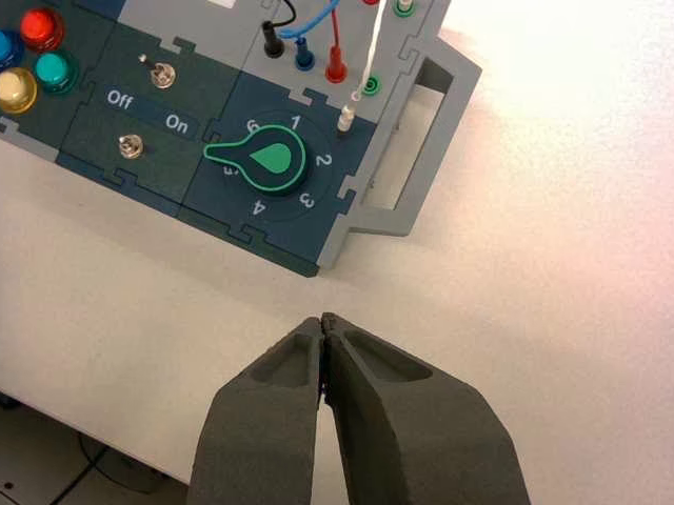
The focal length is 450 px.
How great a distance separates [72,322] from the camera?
1.256 ft

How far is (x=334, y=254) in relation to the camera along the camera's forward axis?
295mm

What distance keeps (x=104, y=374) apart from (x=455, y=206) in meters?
0.338

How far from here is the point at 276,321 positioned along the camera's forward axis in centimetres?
38.0

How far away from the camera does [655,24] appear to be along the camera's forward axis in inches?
15.13

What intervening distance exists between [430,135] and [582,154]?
0.161 meters

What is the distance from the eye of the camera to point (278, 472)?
2.71 inches

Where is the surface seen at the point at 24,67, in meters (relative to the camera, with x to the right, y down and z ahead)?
(-0.228, -0.136, 0.304)

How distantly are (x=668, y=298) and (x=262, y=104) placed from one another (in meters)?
0.345

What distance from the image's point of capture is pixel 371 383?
0.291 feet

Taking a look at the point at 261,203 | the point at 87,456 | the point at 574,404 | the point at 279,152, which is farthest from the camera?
the point at 87,456

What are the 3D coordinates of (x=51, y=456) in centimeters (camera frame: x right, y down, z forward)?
(-36.0, 25.8, 52.6)

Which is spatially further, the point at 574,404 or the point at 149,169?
the point at 574,404

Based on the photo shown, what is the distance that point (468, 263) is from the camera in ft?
1.244

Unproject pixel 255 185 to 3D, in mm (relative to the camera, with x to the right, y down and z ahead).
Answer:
(-51, -42, 277)

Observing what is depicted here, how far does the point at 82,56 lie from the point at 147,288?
0.629 ft

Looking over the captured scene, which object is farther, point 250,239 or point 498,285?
point 498,285

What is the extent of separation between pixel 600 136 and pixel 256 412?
0.398 m

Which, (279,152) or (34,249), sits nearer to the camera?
(279,152)

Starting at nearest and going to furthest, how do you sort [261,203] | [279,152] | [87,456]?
[279,152]
[261,203]
[87,456]

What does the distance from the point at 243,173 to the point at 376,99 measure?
0.329 ft

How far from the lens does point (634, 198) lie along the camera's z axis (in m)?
0.379

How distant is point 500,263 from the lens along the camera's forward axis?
37.9 centimetres
